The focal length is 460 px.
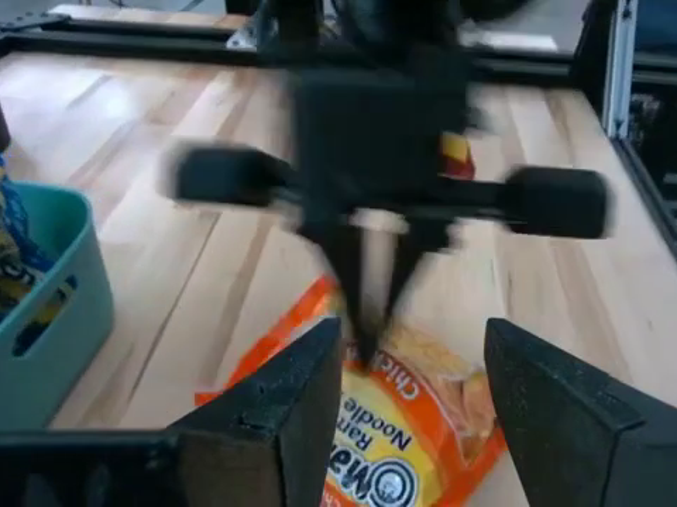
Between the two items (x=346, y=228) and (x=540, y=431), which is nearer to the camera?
(x=540, y=431)

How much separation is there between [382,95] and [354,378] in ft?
0.476

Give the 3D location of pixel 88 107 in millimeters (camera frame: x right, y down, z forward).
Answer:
(-267, -156, 509)

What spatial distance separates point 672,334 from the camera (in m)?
0.285

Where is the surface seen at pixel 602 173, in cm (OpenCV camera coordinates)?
(25.3, -7.6, 41.8)

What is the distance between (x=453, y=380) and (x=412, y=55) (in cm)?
15.5

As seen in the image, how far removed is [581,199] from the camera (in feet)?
0.536

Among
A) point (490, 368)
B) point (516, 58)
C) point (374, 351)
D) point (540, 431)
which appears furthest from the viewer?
point (516, 58)

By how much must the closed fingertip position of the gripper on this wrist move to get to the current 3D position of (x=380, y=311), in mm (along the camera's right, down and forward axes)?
(0, 6, 93)

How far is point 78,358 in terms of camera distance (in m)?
0.267

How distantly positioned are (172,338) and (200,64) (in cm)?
41.9

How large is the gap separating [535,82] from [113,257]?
1.653ft

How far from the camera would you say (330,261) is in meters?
0.193

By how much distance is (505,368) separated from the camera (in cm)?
9.0

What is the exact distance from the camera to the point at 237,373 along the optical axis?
245mm

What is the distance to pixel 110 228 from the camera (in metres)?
0.369

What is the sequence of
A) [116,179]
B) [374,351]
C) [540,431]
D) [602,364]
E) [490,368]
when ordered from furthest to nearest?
[116,179] > [602,364] > [374,351] > [490,368] > [540,431]

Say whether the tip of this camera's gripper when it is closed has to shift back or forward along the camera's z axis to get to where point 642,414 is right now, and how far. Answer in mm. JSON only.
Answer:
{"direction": "back", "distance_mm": 50}

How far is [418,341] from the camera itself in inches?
9.94

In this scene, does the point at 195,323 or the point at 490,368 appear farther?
the point at 195,323

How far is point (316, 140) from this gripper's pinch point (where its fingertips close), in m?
0.069

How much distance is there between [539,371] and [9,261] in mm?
267

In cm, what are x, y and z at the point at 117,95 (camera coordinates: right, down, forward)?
(-24.6, -17.8, 53.0)

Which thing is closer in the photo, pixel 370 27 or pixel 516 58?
pixel 370 27

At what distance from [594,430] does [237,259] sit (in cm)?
30.4

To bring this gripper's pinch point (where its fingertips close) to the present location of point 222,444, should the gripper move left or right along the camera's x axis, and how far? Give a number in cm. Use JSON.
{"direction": "left", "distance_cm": 2.9}

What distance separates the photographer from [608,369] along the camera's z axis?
268mm
